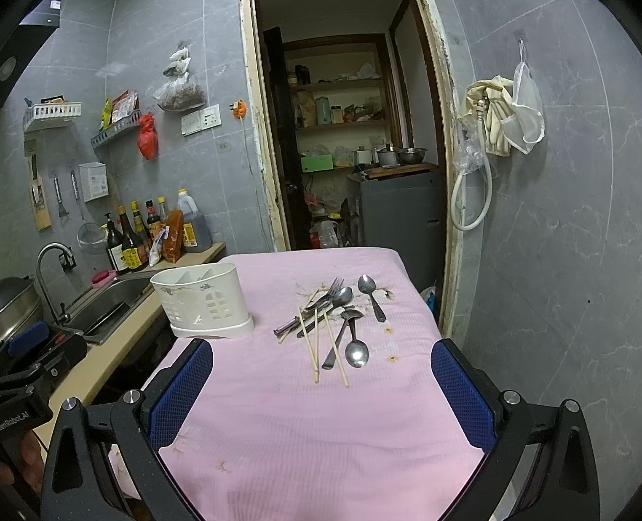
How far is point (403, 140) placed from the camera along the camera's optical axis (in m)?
1.858

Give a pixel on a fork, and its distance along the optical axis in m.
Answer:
[326,296], 0.541 m

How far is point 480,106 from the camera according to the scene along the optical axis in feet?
1.970

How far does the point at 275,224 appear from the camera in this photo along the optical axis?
38.50 inches

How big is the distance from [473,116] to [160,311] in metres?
1.101

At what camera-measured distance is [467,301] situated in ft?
3.448

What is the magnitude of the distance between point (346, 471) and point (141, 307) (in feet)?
2.080

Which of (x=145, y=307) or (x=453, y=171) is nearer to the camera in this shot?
(x=145, y=307)

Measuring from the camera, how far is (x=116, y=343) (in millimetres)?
425

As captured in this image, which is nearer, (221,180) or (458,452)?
(458,452)

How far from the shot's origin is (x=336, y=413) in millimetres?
274

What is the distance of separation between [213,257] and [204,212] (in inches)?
7.87

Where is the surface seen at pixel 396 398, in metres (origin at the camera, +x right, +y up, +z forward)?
(0.095, -0.171, 0.281)

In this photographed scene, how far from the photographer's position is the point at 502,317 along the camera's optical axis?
0.787 metres

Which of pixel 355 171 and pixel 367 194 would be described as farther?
pixel 355 171

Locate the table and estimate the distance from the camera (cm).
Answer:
(275, 446), 23.4 cm

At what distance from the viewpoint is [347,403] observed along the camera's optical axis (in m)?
0.286

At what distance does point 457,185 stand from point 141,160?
1.242 meters

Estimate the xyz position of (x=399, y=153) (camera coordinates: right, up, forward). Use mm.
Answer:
(450, 611, 1344)
